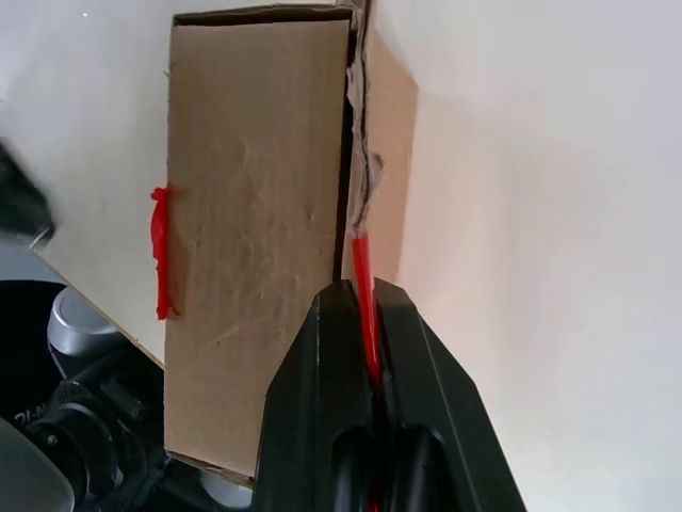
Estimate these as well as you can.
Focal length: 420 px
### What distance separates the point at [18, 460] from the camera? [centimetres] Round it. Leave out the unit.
27

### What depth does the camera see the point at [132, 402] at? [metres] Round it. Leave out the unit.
0.36

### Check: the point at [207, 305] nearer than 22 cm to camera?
Yes

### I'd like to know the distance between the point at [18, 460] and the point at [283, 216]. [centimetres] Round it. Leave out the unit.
29

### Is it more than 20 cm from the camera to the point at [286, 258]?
No

